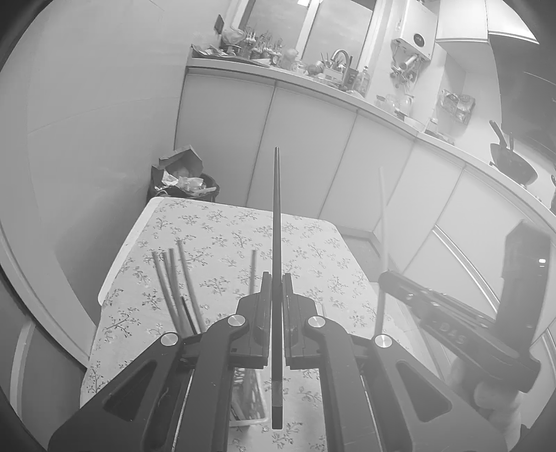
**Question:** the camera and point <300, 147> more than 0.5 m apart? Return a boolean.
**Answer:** true

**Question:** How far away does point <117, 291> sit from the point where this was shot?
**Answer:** 0.289 m, roughly.

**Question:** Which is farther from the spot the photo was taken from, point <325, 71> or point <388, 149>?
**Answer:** Point <325, 71> is further.

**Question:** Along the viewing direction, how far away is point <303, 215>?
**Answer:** 1.163 m or so.

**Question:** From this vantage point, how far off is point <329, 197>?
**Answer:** I'd say 1.117 m.

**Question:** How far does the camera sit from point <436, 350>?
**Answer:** Around 0.632 m.

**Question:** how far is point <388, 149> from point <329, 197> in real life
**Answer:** That's roughly 0.428 m.

